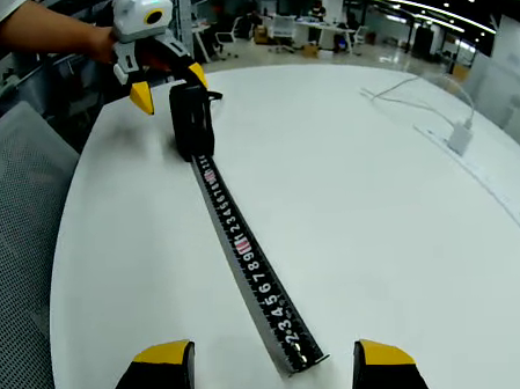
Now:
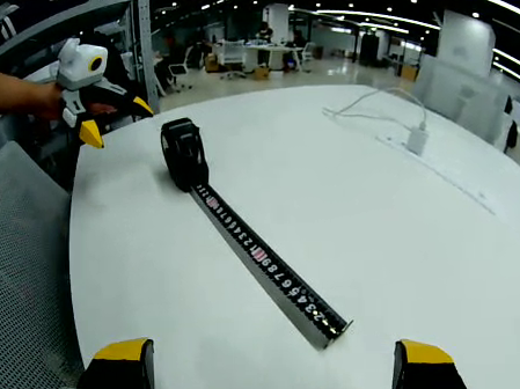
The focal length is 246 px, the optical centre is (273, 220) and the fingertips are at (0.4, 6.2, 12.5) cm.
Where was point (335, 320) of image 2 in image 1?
[310, 347]
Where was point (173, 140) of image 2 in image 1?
[179, 105]
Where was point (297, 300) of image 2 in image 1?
[270, 311]
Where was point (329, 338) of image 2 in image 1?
[296, 368]
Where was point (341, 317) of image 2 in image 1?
[317, 346]
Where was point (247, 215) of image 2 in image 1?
[243, 197]
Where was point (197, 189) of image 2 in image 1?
[198, 159]
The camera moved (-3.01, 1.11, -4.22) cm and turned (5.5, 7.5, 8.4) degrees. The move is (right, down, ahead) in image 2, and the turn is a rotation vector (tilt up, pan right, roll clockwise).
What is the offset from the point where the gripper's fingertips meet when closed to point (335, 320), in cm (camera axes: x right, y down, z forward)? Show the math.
Match in image 1: (310, 347)
Lens distortion: significant, but it mostly cancels in the depth
Without the rotation = (310, 347) rotated by (-5.5, -7.5, -8.4) degrees = (299, 371)
Disparity in y = 371 - 320 = 51 px
Pixels from centre = 371 - 220 = 151 px
Depth = (focal length · move down - pixels from centre · move ahead) / disparity = (246 · 1.11 - 151 · (-4.22)) / 51 = (273.06 - (-637.22)) / 51 = 910.28 / 51 = 17.8 cm
Right of the camera ≈ 4.9 cm
Down from the camera ≈ 7.9 cm
From the fingertips = (right, down, depth) - fingertips = (4.9, 7.9, 17.8) - (0.4, 6.2, 12.5) = (4.5, 1.7, 5.3) cm
Between the fingers? no
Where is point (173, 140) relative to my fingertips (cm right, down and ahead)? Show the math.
Match in image 1: (179, 105)
Lens distortion: too large to triangulate
Estimated depth ≈ 28.8 cm
Right of the camera ≈ -13.0 cm
Down from the camera ≈ -10.4 cm
From the fingertips = (right, down, depth) - fingertips = (-13.0, -10.4, 28.8) - (0.4, 6.2, 12.5) = (-13.4, -16.6, 16.3) cm
Between the fingers? no
